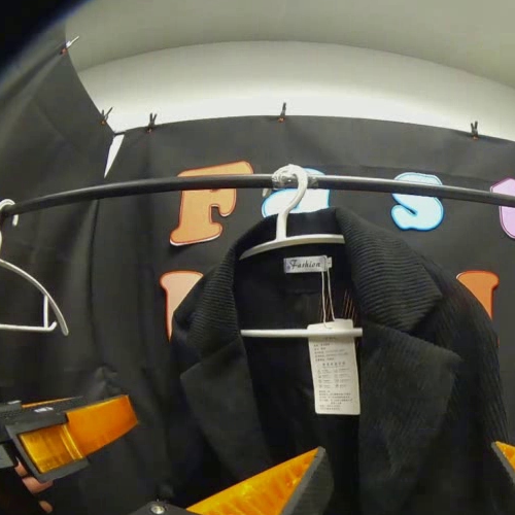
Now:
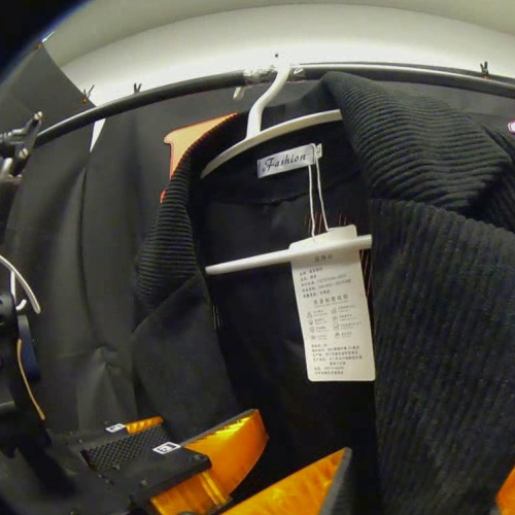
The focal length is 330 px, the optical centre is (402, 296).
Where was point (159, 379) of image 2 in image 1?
[204, 406]
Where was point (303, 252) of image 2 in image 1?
[317, 333]
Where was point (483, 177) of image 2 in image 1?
[423, 310]
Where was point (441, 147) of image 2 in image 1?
[403, 290]
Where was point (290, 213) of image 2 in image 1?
[308, 303]
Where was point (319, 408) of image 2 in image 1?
[320, 430]
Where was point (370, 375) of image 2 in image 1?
[356, 411]
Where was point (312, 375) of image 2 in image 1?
[318, 409]
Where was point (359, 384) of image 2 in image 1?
[349, 416]
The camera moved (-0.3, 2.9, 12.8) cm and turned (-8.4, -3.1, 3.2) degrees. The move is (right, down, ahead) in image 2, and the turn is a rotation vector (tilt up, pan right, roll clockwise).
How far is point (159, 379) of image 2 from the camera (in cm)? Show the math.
Match in image 1: (204, 406)
Lens distortion: too large to triangulate
Depth ≈ 19.4 cm
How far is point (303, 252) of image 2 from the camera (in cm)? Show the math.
Match in image 1: (317, 333)
Lens distortion: too large to triangulate
Depth ≈ 20.2 cm
